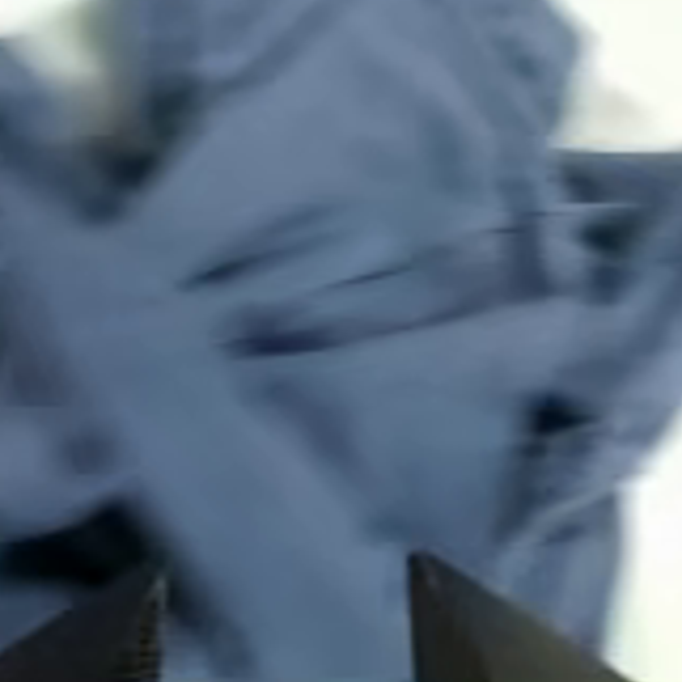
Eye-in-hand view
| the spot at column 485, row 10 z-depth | 36 centimetres |
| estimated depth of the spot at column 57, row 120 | 31 centimetres |
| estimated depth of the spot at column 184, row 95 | 32 centimetres |
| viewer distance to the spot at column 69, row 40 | 32 centimetres |
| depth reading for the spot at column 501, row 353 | 33 centimetres |
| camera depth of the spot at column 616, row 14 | 38 centimetres |
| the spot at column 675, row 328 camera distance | 35 centimetres |
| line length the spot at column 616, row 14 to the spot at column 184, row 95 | 17 centimetres |
